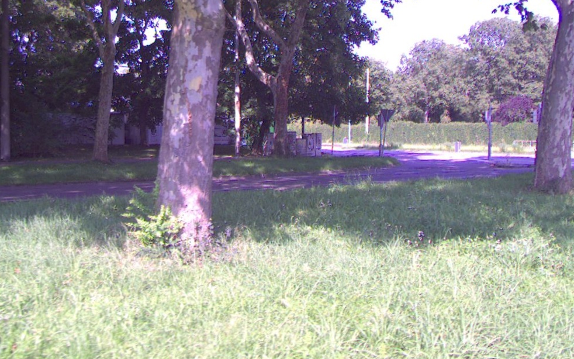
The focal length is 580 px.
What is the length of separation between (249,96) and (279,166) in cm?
1034

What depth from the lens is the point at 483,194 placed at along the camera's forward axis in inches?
453

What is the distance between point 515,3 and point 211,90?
1015 centimetres

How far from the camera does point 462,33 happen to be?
3131 inches

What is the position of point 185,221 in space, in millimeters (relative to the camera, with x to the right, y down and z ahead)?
(-1063, 424, 5902)

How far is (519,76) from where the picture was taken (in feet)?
246

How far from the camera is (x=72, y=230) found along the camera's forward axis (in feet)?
21.3

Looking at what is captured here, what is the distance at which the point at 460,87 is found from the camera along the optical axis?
8224 centimetres

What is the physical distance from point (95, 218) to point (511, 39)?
76405mm

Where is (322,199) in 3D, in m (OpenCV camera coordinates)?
(0.55, 0.30, 9.66)

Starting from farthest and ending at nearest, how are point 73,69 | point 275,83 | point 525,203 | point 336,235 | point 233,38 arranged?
1. point 73,69
2. point 233,38
3. point 275,83
4. point 525,203
5. point 336,235

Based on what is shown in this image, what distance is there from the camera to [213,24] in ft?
18.6

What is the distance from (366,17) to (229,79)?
378 inches

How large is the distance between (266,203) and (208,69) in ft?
12.5

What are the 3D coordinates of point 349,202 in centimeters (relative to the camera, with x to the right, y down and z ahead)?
(96, 34, 958)

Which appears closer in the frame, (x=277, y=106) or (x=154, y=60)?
(x=277, y=106)

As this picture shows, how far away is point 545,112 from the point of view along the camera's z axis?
42.9 feet

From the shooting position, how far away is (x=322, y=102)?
3610 cm

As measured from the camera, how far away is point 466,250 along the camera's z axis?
6.22m

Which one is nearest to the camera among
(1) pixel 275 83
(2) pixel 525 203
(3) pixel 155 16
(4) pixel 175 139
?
(4) pixel 175 139

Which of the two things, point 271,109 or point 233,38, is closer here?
point 271,109

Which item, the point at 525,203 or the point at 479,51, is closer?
the point at 525,203

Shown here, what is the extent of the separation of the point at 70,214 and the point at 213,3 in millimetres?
3589
